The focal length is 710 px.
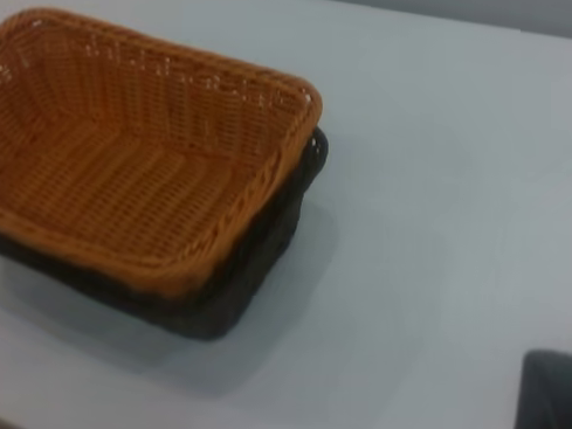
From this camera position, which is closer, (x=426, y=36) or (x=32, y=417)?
(x=32, y=417)

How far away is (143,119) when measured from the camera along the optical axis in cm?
62.1

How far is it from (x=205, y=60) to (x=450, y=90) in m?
0.28

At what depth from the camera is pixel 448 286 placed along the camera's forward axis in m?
0.56

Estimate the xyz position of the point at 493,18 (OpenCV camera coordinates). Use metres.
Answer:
(0.240, -0.228, 0.827)

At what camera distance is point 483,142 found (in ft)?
2.17

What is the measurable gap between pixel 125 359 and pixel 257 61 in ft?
1.20

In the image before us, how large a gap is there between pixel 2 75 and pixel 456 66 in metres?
0.44

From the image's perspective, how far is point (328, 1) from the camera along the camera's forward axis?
82.9 cm

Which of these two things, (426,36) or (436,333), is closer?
(436,333)

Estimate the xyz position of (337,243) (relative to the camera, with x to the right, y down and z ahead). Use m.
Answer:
(0.043, 0.025, 0.594)

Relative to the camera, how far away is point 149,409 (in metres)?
0.51

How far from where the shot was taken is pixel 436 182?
631 mm

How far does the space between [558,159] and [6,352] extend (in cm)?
49.2

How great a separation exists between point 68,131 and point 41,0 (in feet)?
1.01

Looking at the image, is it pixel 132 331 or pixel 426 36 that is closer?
pixel 132 331

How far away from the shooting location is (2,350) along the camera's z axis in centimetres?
55.2

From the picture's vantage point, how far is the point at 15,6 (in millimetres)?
861

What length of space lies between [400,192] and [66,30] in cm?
31.7

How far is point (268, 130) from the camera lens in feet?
1.83

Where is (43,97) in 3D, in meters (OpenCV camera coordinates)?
(-0.214, -0.104, 0.633)
